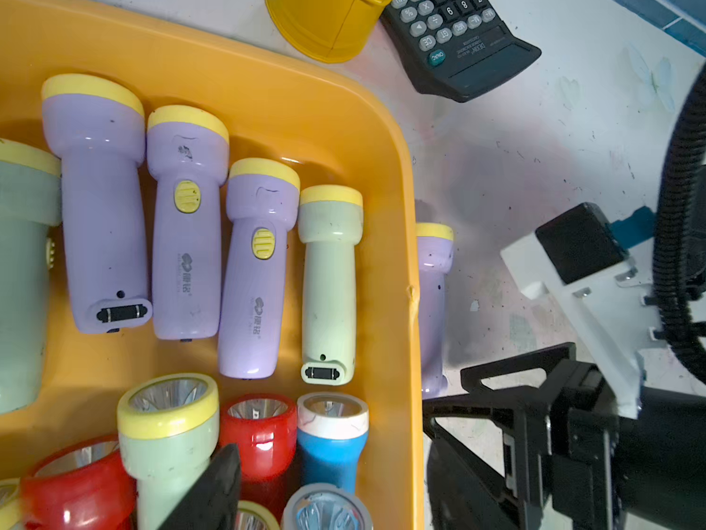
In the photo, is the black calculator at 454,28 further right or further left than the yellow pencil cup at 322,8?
right
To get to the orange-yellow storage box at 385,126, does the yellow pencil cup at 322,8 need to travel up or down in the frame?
down
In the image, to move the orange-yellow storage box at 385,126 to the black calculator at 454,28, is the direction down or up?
up
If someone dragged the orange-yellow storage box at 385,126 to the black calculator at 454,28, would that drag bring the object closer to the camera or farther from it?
farther
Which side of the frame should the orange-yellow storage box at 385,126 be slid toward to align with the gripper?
left
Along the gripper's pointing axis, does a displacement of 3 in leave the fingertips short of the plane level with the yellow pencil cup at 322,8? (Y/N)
Y.
